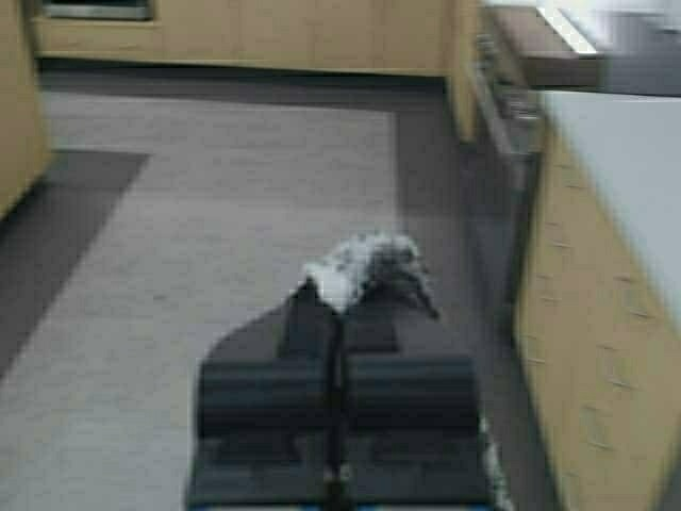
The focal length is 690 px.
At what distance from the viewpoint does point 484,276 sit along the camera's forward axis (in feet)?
7.106

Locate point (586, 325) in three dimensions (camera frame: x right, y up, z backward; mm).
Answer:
(424, -163, -1326)

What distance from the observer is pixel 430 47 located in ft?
10.601

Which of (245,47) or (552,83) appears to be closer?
(552,83)

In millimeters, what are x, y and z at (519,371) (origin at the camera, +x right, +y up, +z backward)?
(405, -346, -1825)

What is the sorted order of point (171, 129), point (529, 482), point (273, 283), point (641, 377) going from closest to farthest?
point (641, 377) → point (529, 482) → point (273, 283) → point (171, 129)

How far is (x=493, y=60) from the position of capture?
2.052 meters

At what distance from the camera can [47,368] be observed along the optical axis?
1.771 meters

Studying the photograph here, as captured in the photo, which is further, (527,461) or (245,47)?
(245,47)

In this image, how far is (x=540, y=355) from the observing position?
1.641 metres

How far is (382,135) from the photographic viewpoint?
300.4 cm

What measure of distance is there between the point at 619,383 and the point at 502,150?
0.819 metres

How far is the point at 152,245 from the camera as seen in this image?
2241mm

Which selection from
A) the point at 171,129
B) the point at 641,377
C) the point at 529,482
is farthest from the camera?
the point at 171,129

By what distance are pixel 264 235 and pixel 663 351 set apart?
5.102 ft

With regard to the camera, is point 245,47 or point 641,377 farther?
point 245,47

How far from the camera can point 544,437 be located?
1.609m

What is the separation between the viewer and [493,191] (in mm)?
2027

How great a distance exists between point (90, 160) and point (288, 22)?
110.7cm

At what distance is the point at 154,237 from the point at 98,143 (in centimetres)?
79.0

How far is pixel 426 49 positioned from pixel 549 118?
1.817 meters

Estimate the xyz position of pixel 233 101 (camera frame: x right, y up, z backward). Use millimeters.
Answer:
(-635, 663, -3254)

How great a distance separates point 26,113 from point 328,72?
1625 millimetres
